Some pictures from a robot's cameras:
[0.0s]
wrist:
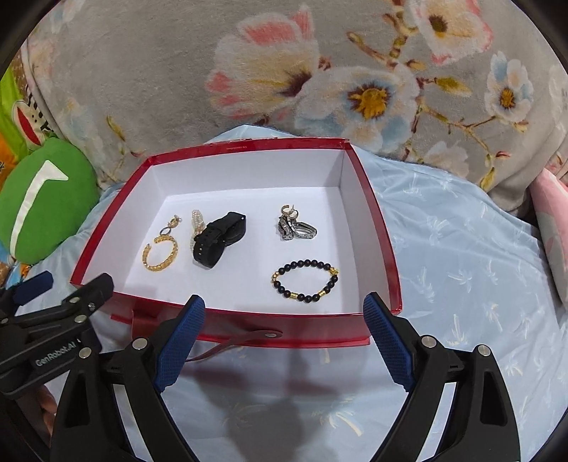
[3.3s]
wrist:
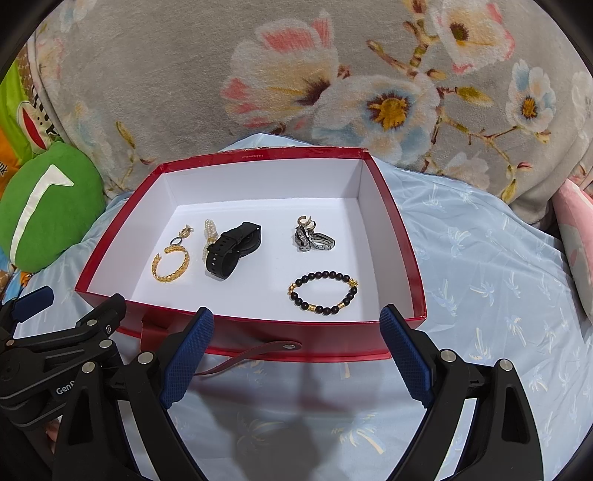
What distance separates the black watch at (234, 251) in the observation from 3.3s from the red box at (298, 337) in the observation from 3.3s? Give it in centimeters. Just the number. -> 14.8
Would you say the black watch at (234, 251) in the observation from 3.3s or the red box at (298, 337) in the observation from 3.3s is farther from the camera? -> black watch
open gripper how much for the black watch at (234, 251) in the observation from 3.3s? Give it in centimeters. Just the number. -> 3.7
